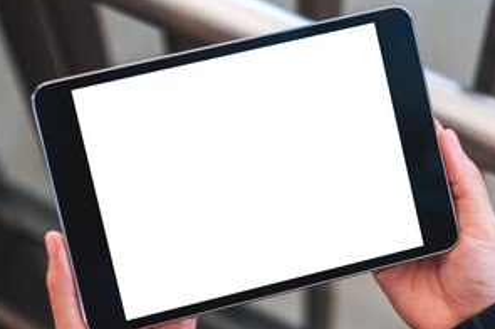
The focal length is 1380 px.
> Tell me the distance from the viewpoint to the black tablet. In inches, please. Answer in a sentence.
The range from the camera to the black tablet is 28.6 inches.
